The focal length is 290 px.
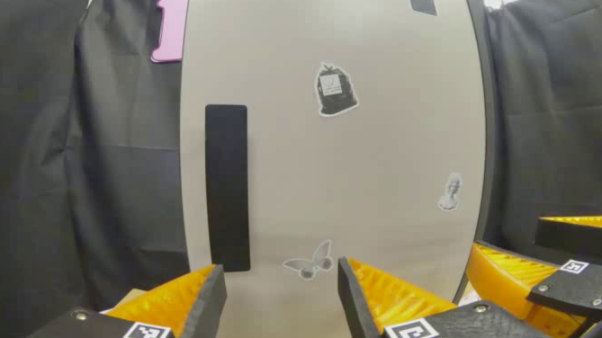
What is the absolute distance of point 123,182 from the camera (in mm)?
895

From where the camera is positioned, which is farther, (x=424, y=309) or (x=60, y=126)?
(x=60, y=126)

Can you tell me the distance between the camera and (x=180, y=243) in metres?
0.936

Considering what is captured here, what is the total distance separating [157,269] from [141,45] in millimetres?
997

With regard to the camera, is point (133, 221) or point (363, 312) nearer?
point (363, 312)

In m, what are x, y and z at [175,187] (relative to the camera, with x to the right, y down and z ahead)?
(-0.431, 0.087, 0.934)

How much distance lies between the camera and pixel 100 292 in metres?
0.865

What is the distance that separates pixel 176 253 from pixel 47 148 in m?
0.641

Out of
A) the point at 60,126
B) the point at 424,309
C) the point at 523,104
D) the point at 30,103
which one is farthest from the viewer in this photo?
the point at 523,104

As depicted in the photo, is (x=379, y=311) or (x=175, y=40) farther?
(x=175, y=40)

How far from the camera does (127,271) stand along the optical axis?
2.963ft

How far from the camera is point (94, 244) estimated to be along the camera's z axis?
2.843 feet

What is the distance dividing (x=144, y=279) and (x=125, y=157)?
0.535m

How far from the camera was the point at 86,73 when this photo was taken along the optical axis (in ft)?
2.774

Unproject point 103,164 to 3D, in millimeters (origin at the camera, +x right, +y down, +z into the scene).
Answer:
(-714, 14, 875)

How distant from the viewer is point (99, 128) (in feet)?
2.854

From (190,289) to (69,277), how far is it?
112.5 cm

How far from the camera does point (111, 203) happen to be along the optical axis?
884mm

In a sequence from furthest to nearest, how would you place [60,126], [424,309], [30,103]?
[60,126]
[30,103]
[424,309]

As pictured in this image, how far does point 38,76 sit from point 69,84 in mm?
169

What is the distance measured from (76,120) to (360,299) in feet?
3.837

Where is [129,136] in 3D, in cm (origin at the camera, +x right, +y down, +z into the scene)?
(-61.7, -11.0, 90.2)

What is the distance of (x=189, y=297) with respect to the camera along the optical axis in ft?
0.375
